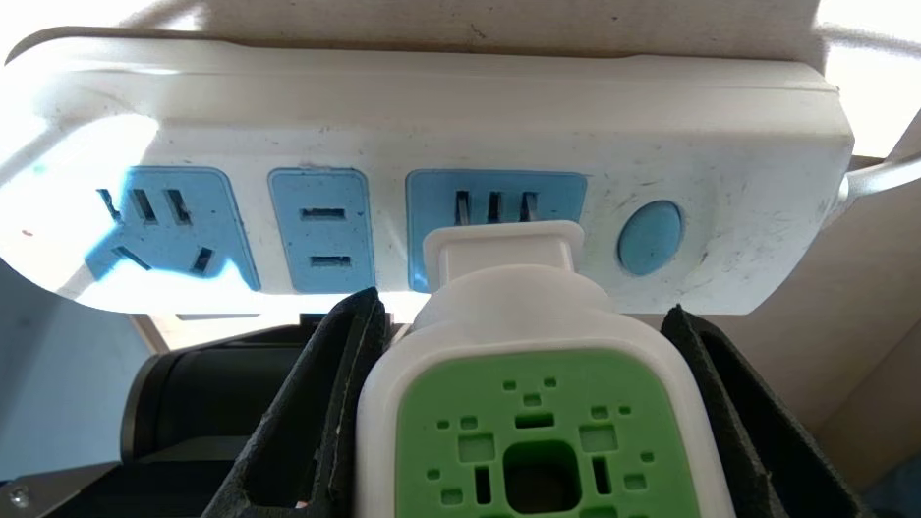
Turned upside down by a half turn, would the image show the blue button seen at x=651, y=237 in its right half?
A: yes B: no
B
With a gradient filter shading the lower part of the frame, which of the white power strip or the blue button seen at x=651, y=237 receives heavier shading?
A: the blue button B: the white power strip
A
